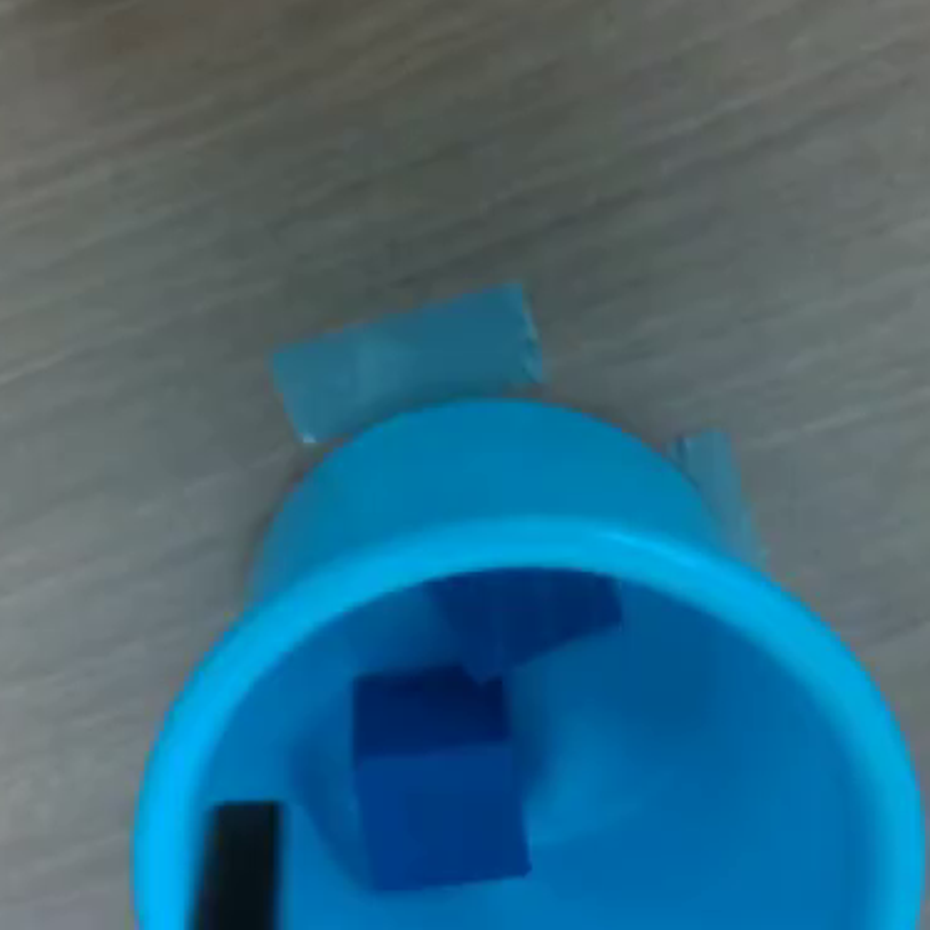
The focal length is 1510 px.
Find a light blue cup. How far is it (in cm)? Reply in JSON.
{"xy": [717, 762], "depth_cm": 24.8}
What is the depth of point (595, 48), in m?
0.24
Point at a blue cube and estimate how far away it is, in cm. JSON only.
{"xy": [433, 749], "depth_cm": 23.9}
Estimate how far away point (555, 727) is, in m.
0.27
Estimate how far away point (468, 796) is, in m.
0.24
